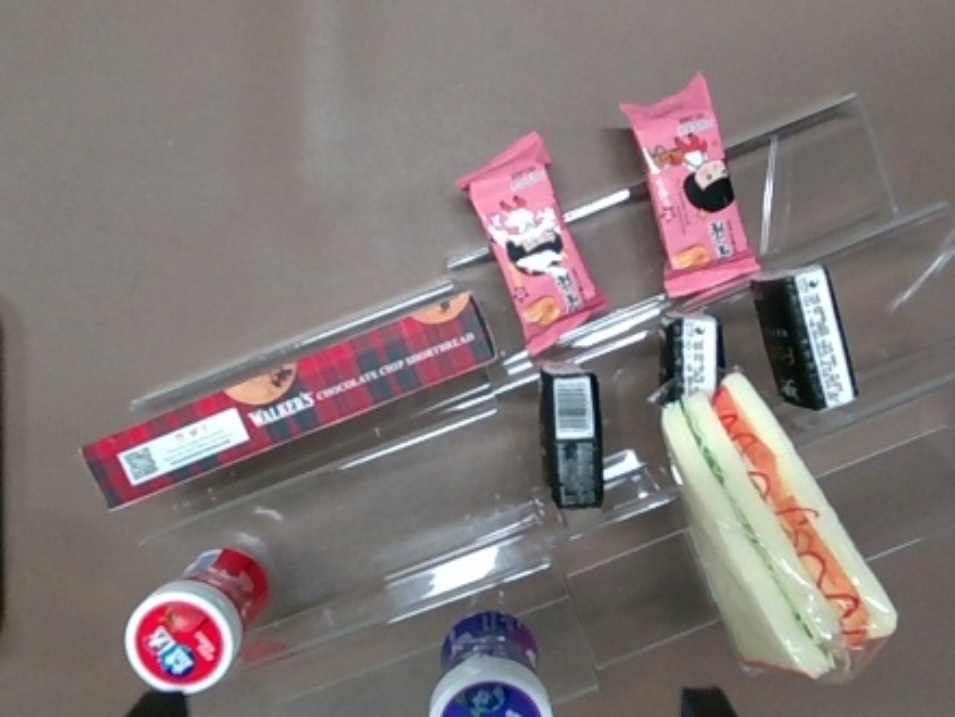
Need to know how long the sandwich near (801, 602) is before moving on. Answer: 0.150 m
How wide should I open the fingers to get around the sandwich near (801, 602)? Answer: 0.066 m
